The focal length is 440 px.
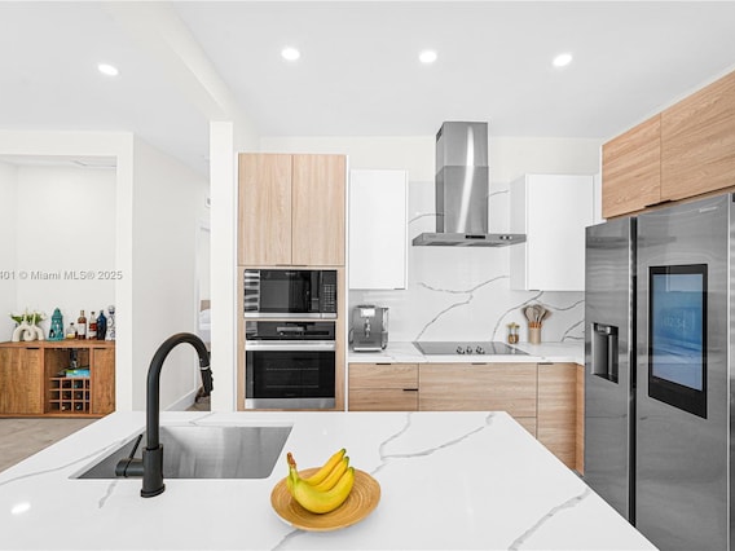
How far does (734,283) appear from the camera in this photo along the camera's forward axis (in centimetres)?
146

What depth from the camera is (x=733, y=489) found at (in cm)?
147

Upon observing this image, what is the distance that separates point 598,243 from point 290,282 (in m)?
1.85

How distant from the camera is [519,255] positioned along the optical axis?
3.44 meters

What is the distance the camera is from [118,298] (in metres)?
3.82

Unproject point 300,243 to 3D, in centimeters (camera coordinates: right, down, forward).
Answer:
(-45, -21, 294)

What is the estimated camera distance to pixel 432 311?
12.0 ft

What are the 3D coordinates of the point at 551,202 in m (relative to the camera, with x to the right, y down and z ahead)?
(1.38, -0.55, 3.26)

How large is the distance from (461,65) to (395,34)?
504mm

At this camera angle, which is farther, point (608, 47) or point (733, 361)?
point (608, 47)

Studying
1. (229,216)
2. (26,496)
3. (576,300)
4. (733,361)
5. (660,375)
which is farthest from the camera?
(576,300)

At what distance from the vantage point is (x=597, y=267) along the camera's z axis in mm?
2237

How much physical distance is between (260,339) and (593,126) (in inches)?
118

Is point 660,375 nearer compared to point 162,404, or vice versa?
point 660,375

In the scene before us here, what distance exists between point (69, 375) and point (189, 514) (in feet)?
13.6

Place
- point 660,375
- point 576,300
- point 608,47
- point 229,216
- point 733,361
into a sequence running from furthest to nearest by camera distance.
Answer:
point 576,300 → point 229,216 → point 608,47 → point 660,375 → point 733,361

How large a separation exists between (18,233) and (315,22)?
421 centimetres

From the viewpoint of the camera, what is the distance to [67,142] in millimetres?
3747

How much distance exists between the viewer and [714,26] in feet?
6.95

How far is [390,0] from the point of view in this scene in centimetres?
197

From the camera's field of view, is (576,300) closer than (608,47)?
No

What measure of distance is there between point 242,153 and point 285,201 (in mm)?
450

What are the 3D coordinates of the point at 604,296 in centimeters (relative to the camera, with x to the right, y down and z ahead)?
(118, 11, 217)
